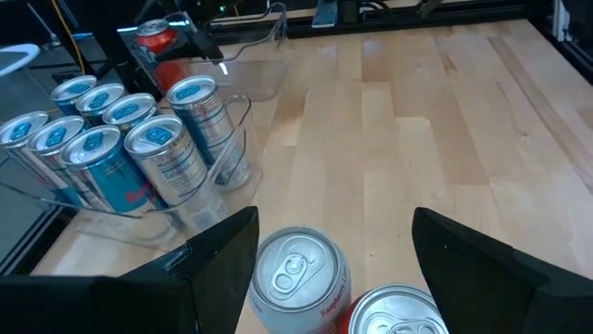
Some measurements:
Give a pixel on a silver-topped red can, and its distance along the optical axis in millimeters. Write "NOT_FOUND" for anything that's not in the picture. (296,273), 173 mm
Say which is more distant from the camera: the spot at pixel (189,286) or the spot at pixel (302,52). spot at pixel (302,52)
